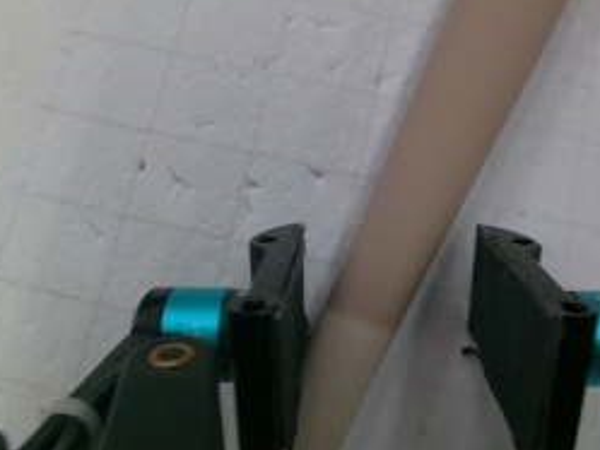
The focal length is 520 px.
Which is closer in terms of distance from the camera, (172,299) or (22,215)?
(172,299)

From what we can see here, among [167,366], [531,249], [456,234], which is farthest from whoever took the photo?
[456,234]

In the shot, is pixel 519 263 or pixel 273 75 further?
pixel 273 75

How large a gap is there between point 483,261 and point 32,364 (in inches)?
3.69

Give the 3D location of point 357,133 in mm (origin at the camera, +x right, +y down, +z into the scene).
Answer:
(13, -20, 117)

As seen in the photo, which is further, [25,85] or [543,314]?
[25,85]

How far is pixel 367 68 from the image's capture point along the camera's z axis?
0.119 meters

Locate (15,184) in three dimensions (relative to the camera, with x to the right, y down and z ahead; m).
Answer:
(-0.062, -0.009, 0.121)

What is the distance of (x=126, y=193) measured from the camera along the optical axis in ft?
0.388

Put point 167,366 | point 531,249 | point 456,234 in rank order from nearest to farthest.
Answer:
1. point 167,366
2. point 531,249
3. point 456,234

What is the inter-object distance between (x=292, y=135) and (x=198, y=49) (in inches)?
1.20

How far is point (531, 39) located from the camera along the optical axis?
10.1 cm

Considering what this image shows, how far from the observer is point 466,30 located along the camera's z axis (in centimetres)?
9.5

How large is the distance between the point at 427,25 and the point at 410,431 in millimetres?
90

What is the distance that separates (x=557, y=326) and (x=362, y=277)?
0.032 meters

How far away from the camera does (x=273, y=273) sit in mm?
75

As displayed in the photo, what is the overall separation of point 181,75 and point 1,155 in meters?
0.044

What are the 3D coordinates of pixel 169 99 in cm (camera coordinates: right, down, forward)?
(-2.9, -2.8, 12.2)

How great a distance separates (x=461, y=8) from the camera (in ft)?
0.307

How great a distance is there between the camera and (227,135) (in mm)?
119

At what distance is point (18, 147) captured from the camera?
0.122 m

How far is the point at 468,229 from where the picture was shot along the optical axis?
0.111 m

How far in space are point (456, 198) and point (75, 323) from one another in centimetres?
8.2
